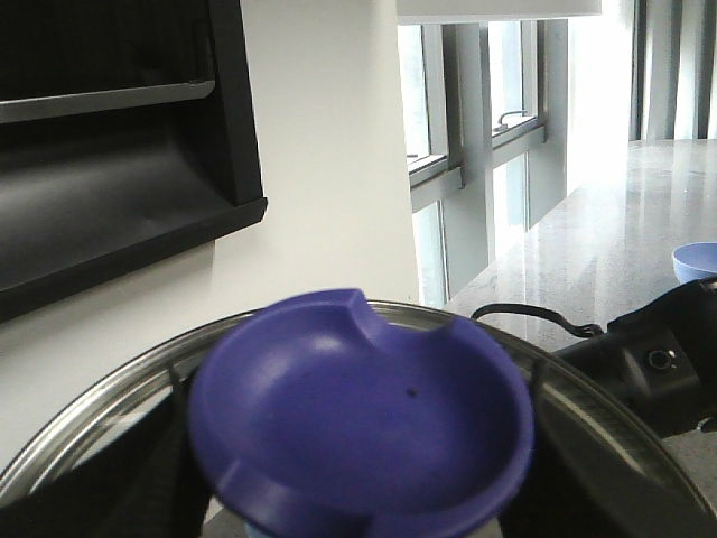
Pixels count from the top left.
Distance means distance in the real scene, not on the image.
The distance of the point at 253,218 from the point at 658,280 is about 0.814 m.
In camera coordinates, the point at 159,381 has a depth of 0.173 m.
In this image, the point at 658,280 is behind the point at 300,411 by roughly 0.894 m.
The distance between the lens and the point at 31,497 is 0.066 m.
